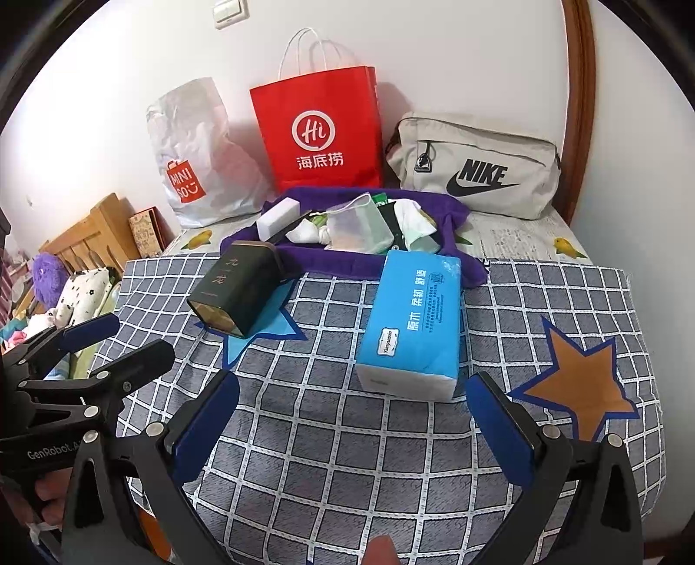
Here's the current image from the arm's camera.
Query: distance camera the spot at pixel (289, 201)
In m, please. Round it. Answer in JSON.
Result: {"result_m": 0.44}
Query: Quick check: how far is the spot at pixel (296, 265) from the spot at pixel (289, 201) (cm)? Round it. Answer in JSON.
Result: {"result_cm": 13}
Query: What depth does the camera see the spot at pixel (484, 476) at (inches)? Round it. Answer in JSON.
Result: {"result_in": 7}
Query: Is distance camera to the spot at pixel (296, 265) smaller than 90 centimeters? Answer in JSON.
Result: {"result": true}
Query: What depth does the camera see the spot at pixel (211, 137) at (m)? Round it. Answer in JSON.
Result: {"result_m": 0.39}
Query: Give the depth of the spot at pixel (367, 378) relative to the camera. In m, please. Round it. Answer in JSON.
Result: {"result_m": 0.23}
